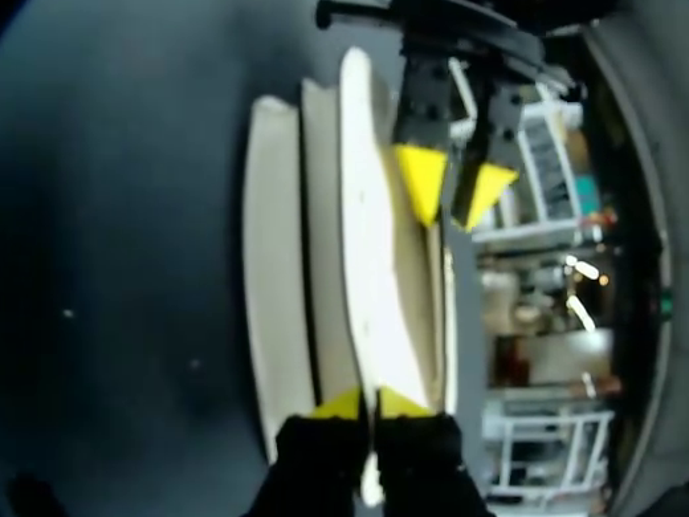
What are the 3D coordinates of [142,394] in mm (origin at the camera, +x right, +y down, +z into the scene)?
(-75, 46, 74)

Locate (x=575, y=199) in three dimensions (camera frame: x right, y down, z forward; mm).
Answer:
(2046, -586, 1866)

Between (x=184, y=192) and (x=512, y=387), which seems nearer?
(x=184, y=192)

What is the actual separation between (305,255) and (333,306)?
3.0 cm

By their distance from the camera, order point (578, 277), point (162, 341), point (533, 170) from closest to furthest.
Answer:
point (162, 341)
point (533, 170)
point (578, 277)

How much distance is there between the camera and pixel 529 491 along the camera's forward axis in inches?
86.58

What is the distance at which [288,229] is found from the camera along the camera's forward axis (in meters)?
0.143

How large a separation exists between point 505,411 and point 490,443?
0.655 meters

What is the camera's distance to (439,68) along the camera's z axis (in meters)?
0.105

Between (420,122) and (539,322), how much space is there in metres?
4.086

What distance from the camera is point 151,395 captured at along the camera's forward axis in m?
0.077

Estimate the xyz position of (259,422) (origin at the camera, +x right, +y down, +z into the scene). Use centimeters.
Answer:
(-4.1, 7.5, 11.1)

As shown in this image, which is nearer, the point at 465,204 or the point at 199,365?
the point at 199,365

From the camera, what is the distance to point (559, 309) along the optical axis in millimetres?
2908

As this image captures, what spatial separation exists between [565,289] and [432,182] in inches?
155.15

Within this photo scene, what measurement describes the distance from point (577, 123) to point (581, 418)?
10.813 feet

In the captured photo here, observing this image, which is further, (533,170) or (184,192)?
(533,170)

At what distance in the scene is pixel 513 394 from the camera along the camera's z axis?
2611 mm

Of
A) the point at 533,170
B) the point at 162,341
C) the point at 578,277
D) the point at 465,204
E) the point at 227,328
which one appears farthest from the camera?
the point at 578,277

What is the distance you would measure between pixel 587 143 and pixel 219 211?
3361 millimetres

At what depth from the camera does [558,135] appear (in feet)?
6.379

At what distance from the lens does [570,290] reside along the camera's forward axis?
9.160ft

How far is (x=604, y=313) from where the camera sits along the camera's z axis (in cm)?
246.2
